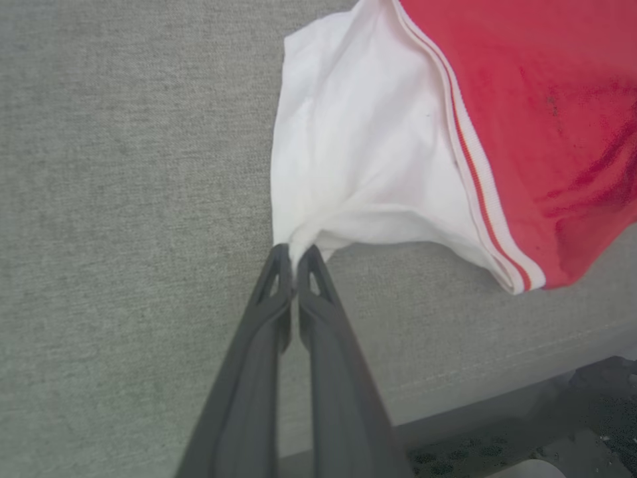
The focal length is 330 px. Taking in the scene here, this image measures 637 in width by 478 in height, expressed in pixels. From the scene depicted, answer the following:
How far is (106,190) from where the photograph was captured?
0.128 m

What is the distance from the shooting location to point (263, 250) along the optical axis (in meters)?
0.135

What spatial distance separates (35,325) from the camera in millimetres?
117

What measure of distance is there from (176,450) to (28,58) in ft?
0.584

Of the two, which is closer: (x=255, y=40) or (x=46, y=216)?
(x=46, y=216)

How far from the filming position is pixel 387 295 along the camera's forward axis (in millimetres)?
147

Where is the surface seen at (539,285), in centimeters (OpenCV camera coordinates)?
(9.7, 2.0, 14.2)

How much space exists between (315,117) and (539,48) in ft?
0.445

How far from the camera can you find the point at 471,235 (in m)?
0.148

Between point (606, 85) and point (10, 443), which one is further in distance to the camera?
point (606, 85)

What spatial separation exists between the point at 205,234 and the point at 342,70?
0.098m

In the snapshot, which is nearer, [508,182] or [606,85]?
[508,182]

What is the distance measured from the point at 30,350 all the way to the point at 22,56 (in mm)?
127

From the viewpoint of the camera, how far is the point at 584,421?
395 millimetres

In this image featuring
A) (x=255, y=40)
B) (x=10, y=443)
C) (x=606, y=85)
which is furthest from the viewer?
(x=606, y=85)

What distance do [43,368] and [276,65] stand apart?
15.9 cm

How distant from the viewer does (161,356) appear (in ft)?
0.406

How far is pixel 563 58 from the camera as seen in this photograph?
173mm

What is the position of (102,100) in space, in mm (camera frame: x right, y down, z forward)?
(-93, -60, 133)

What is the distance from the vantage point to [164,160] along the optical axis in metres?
0.133

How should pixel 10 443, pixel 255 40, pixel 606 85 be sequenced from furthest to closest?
pixel 606 85 → pixel 255 40 → pixel 10 443

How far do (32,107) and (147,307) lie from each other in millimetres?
99

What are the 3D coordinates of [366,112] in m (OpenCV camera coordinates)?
(0.022, -0.058, 0.147)
